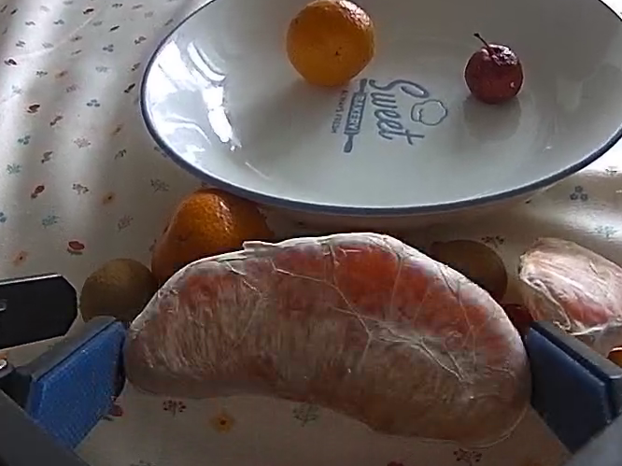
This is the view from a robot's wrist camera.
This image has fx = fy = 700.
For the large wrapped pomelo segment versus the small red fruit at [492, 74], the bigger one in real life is the large wrapped pomelo segment.
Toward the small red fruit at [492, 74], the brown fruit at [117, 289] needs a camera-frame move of 0.135m right, 0.077m up and 0.076m forward.
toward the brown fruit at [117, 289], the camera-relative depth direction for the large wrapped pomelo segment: farther
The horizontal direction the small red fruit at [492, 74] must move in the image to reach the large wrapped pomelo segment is left.
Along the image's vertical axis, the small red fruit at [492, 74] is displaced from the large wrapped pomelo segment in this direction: up.
